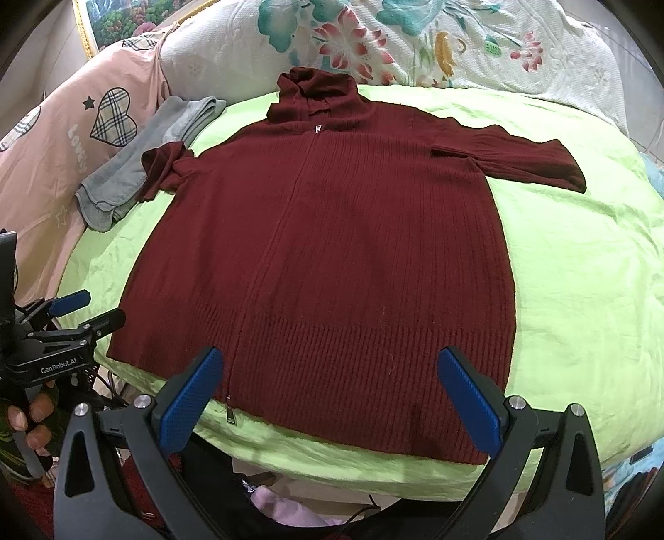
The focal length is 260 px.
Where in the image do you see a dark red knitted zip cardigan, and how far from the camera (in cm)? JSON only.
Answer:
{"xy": [332, 258], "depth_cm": 24.6}

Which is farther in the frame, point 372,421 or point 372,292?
point 372,292

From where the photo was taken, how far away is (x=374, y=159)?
335 millimetres

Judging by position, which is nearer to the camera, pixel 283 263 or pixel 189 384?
pixel 189 384

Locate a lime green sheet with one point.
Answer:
(581, 290)

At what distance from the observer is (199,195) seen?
0.38 metres

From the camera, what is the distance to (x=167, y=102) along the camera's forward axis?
57.5cm

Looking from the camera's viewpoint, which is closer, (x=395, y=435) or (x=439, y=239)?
(x=395, y=435)

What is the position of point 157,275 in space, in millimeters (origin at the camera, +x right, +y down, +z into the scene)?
(-234, 1, 289)

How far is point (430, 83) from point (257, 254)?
597 mm

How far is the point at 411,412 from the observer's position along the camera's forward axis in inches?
5.96

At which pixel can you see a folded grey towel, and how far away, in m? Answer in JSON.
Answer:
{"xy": [137, 165], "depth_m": 0.476}

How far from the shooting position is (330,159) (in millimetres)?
350

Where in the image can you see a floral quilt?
(415, 42)

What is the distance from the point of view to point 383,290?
0.21 meters

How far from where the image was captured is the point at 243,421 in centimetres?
17.8

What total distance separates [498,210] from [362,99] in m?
0.38

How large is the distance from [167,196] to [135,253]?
152 mm

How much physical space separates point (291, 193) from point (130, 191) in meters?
0.43

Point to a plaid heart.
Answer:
(114, 119)

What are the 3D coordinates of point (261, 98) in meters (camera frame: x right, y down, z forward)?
(-0.190, -0.493, 0.569)

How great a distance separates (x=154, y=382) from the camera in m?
0.22
